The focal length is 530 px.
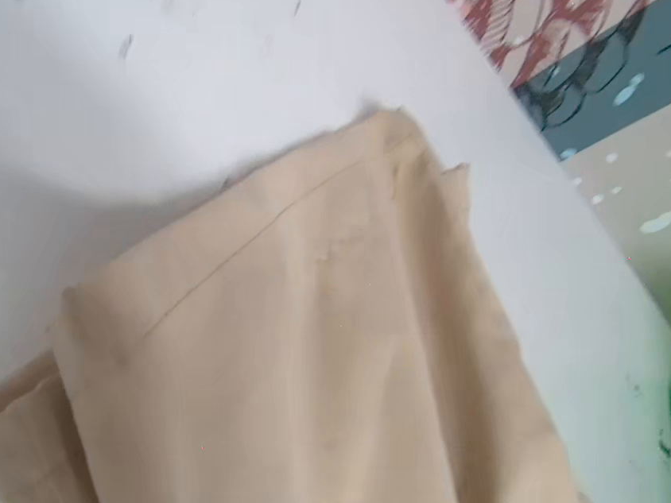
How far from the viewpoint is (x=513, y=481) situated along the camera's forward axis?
244 mm

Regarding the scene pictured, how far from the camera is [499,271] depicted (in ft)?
1.270

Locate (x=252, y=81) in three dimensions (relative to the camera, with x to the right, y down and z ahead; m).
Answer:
(-0.040, -0.072, 0.255)

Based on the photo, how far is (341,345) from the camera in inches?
8.76

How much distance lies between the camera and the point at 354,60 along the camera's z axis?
0.324m

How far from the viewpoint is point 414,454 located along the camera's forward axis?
0.219 meters

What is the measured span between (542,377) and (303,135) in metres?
0.235

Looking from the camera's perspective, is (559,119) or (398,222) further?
(559,119)

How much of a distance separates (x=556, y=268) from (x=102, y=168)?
0.370 m

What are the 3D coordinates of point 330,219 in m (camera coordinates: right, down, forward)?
(-0.005, -0.012, 0.248)

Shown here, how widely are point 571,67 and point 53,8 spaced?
43.7 centimetres

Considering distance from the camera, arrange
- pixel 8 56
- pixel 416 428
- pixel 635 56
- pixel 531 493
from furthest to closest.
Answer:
pixel 635 56 → pixel 531 493 → pixel 416 428 → pixel 8 56

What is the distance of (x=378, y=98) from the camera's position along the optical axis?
334 mm

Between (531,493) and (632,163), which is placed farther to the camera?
(632,163)

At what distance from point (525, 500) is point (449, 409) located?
4.5cm

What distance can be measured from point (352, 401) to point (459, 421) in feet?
0.217

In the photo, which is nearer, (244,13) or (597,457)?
(244,13)

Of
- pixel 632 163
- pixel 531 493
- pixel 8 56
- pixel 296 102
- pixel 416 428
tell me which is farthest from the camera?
pixel 632 163

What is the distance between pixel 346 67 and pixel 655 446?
1.359 ft

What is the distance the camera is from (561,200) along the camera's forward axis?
500 millimetres

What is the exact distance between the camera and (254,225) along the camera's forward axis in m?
0.209

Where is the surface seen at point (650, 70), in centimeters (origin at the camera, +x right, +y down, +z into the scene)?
(23.6, -12.8, 51.3)

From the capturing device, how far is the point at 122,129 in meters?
0.193
